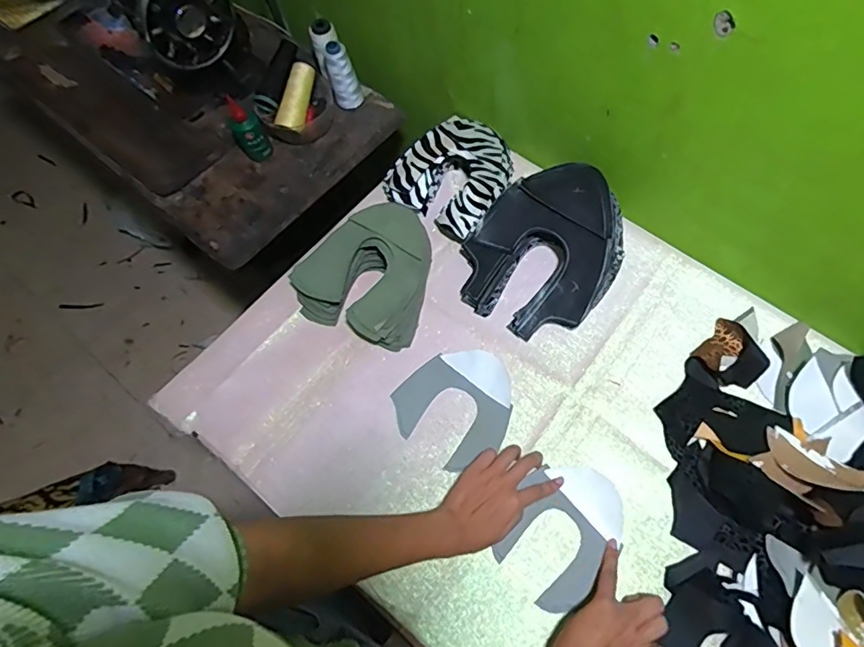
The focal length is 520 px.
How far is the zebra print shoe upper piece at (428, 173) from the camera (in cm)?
78.1
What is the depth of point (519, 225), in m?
0.665
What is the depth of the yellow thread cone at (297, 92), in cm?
83.1
